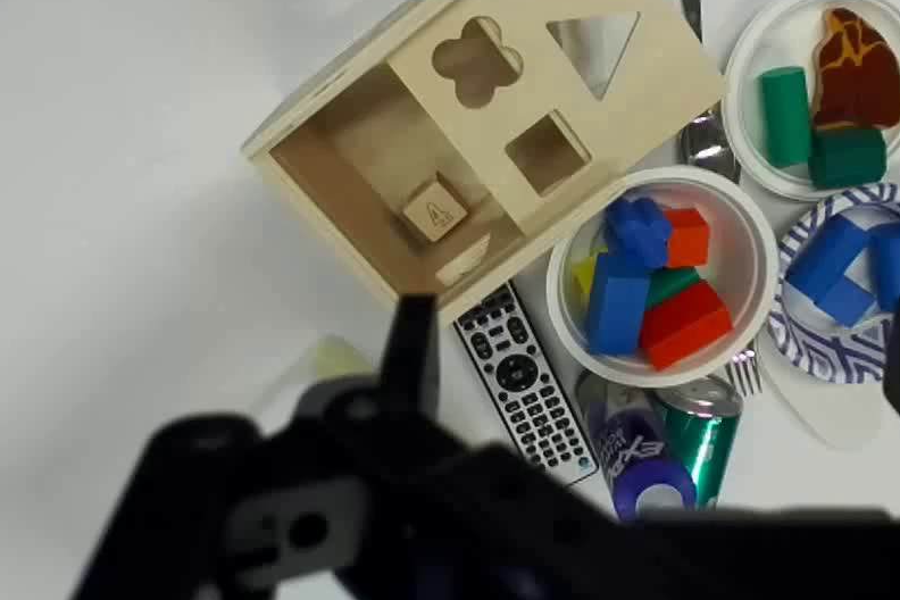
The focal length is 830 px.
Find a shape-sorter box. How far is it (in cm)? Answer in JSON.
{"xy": [408, 173], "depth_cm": 55.9}
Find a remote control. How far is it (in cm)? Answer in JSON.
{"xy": [525, 381], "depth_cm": 61.9}
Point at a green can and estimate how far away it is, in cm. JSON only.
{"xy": [703, 435], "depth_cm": 58.8}
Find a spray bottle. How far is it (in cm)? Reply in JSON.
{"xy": [630, 447], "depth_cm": 52.5}
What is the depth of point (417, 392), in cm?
12.6
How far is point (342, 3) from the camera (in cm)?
53.2
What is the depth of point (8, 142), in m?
0.538
